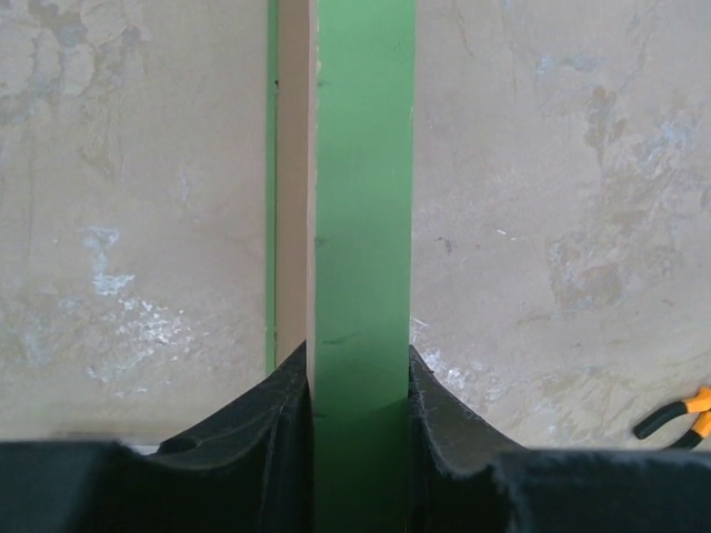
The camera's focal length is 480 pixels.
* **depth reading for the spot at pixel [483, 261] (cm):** 43.9
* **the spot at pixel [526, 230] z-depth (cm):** 44.2
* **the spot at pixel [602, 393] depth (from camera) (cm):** 46.0
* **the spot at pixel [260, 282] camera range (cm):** 42.2
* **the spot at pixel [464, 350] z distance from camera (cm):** 44.2
